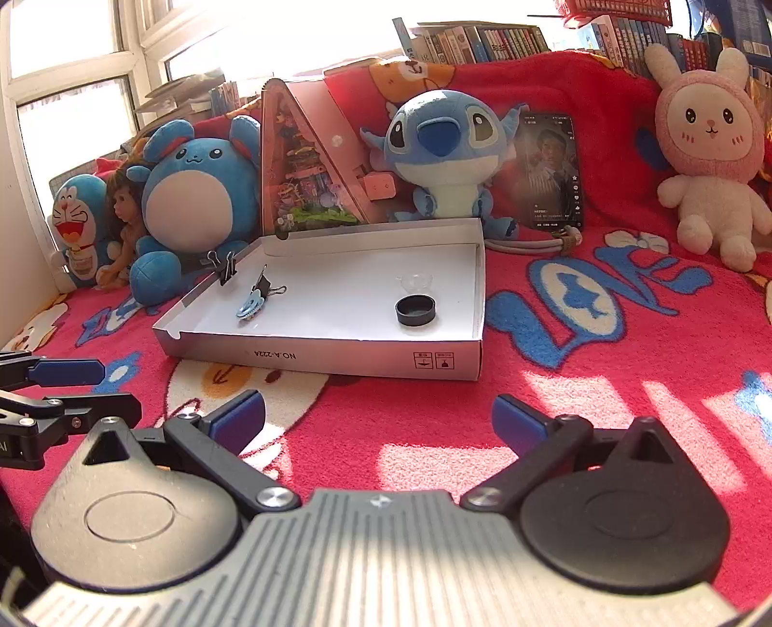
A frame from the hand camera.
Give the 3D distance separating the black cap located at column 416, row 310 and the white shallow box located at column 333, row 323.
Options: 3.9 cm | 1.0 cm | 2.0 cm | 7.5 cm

7.5 cm

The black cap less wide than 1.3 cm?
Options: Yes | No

No

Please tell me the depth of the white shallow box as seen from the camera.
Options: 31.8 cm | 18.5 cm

31.8 cm

